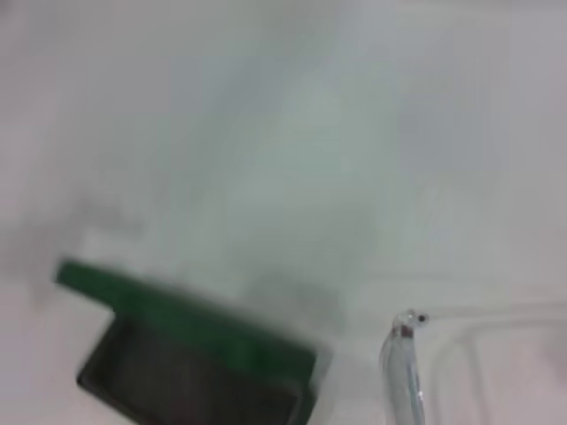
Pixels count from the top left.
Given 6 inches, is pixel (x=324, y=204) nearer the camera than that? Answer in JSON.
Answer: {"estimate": false}
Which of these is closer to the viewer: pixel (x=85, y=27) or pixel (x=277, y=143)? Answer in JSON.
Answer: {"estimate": "pixel (x=277, y=143)"}
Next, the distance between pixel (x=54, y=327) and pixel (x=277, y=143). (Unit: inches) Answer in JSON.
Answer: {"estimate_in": 8.7}
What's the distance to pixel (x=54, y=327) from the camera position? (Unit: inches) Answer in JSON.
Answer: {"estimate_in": 16.2}
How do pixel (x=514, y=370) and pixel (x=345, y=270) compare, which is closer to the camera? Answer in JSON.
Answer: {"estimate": "pixel (x=514, y=370)"}
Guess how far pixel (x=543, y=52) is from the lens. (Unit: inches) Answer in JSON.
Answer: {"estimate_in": 15.4}
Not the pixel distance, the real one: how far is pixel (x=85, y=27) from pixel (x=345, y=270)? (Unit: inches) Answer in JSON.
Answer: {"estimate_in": 16.5}
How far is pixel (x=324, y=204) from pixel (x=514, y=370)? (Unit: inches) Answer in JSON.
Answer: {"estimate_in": 6.4}
